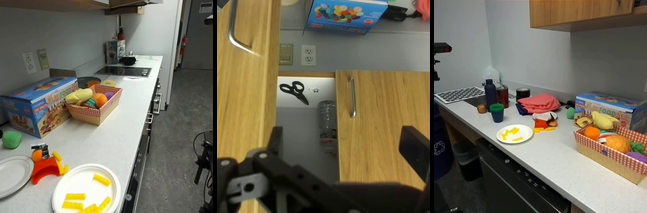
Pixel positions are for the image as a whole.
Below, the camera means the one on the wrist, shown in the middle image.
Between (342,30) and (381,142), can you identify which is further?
(342,30)

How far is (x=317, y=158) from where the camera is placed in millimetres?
804

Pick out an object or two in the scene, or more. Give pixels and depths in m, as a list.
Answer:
- bottle (327,118): 0.785 m
- cabinet (297,130): 0.823 m

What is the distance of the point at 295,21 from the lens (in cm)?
105.6

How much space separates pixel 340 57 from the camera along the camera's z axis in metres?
1.039

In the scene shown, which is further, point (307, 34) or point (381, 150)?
point (307, 34)

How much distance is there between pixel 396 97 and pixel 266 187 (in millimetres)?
545

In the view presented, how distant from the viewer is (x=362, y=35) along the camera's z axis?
1.084 metres

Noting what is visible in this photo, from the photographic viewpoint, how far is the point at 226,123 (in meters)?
0.256

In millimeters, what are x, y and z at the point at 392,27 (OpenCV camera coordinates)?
(332, -387, 1108)

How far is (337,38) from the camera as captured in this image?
3.485 feet

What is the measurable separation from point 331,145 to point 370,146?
0.783ft

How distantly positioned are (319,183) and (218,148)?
211 mm

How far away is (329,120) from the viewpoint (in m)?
0.781

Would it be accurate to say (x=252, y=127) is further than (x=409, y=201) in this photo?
Yes

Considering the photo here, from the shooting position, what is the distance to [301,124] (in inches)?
32.72

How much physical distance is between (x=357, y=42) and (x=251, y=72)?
90.1 centimetres

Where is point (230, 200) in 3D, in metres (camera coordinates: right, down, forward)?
(-0.044, 0.044, 0.098)
